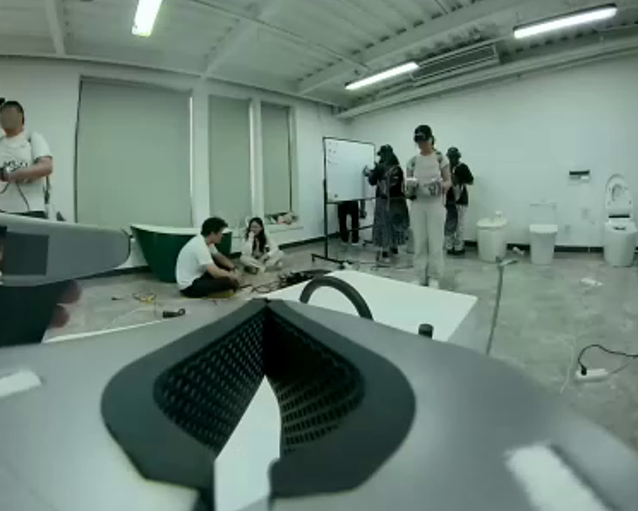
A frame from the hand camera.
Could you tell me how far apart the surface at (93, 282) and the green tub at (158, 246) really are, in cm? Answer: about 96.9 cm
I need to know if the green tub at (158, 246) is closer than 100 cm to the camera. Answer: no
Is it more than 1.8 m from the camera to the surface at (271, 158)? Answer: yes
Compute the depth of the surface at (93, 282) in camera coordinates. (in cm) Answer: about 240.2 cm
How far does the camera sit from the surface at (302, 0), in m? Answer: about 1.669 m
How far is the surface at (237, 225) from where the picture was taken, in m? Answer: about 3.758 m
